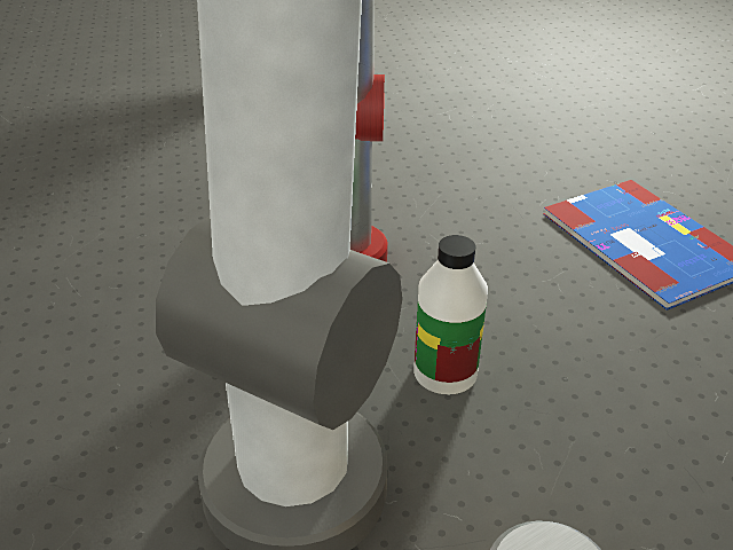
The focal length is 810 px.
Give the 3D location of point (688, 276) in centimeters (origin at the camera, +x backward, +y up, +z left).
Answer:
(-84.0, -0.2, -33.6)

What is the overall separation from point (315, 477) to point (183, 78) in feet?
2.779

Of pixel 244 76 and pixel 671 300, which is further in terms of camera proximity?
pixel 671 300

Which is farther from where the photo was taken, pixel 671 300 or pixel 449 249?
pixel 671 300

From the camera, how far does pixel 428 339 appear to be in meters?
0.688

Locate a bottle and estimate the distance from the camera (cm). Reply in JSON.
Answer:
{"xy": [450, 319], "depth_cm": 66.4}

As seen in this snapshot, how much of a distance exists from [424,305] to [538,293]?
20.5cm

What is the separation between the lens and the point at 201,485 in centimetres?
59.8

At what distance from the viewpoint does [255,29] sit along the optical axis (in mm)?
384

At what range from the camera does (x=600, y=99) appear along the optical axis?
119.7cm

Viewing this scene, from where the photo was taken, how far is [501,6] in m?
1.511

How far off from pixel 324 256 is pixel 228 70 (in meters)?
0.119

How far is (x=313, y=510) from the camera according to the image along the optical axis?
578 mm

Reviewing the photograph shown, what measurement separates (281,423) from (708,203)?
67.0 cm

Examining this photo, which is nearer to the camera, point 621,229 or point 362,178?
point 362,178

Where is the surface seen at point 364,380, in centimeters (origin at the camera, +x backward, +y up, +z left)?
(-52.6, -6.9, 0.1)

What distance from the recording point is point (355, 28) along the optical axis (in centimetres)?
41.0

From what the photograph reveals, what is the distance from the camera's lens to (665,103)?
1187 mm
